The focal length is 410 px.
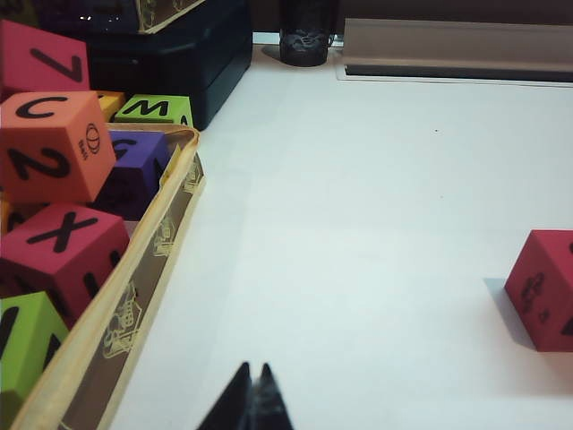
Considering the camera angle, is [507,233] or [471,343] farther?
[507,233]

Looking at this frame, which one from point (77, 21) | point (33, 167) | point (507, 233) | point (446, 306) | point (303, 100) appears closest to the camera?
point (33, 167)

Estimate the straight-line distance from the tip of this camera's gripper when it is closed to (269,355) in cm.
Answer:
14.2

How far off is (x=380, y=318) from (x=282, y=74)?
43.9 cm

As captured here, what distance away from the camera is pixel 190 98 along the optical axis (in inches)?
16.18

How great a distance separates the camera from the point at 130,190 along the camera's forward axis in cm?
30.7

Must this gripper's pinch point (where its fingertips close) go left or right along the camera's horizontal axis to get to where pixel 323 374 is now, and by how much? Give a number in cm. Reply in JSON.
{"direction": "right", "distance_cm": 2.5}

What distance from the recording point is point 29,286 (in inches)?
8.16

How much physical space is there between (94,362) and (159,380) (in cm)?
4.3

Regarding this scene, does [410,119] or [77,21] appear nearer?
[77,21]

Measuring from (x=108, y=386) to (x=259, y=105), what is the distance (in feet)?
1.240

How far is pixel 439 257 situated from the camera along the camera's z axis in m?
0.295

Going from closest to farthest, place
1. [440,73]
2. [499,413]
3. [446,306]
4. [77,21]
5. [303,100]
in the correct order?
[499,413] < [446,306] < [77,21] < [303,100] < [440,73]

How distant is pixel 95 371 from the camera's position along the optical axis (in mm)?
191

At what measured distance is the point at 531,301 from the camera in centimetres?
24.2

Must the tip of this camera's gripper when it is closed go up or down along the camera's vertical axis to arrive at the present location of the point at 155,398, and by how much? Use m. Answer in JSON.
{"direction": "down", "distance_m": 0.056}

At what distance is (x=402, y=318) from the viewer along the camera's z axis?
0.252 meters

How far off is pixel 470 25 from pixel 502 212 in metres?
0.421

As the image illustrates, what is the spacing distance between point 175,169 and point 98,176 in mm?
62

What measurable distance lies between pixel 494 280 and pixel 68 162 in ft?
0.914

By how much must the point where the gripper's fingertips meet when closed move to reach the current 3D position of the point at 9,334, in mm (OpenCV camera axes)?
(-107, 11, 72)

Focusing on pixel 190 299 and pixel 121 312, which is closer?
pixel 121 312

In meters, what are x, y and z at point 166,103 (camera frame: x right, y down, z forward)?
(-0.118, -0.104, 0.378)

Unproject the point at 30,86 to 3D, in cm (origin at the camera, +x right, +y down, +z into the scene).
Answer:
(-16.5, -8.1, 25.5)

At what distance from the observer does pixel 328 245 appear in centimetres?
30.3

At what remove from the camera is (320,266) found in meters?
0.286

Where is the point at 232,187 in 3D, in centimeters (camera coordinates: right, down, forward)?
(-5.5, -2.5, 36.2)
